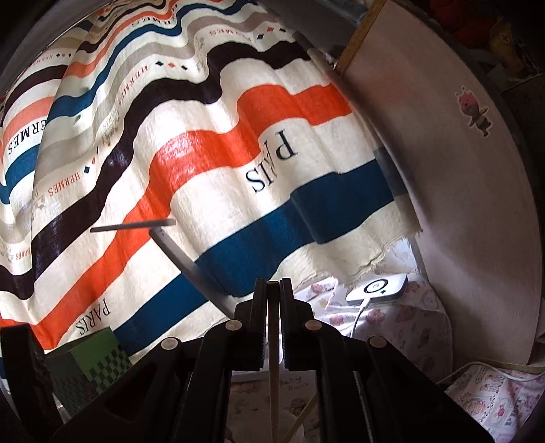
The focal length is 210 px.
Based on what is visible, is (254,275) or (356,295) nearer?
(254,275)

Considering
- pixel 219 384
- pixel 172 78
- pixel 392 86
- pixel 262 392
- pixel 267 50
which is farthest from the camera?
pixel 267 50

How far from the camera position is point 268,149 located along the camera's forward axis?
22.4 cm

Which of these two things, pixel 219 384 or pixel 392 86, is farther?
pixel 392 86

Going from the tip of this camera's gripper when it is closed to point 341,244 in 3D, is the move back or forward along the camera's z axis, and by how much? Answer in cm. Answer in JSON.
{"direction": "forward", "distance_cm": 7.5}

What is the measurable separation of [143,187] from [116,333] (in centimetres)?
29.6

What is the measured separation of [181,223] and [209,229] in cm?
5.7

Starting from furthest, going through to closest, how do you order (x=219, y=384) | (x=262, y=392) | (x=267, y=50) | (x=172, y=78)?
(x=267, y=50) > (x=172, y=78) > (x=262, y=392) > (x=219, y=384)

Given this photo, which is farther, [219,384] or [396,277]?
[396,277]

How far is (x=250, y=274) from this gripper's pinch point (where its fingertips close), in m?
0.098

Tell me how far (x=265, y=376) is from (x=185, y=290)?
7.40 inches

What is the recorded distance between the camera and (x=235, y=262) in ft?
0.728

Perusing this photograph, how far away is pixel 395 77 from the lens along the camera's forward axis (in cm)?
16.5

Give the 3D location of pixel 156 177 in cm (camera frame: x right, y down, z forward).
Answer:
(-15.3, -6.9, 24.0)

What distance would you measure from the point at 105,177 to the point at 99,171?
1.24 inches

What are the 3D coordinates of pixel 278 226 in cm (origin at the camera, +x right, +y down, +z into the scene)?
(0.8, -0.4, 28.7)

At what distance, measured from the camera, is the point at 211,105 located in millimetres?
282

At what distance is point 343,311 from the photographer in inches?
11.35

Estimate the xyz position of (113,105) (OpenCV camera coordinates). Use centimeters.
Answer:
(-31.5, -24.7, 26.8)

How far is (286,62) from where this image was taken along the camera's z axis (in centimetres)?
26.0

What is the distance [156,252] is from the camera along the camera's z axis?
0.306 meters

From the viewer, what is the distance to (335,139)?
0.258 m

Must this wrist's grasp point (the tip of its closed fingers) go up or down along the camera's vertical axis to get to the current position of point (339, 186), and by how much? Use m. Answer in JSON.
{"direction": "up", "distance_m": 0.083}

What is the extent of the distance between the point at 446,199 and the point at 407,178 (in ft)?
0.211

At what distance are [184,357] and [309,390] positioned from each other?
23.8 cm

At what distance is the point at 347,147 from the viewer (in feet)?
0.849

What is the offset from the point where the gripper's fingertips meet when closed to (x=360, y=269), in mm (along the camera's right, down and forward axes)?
(91, 5, 73)
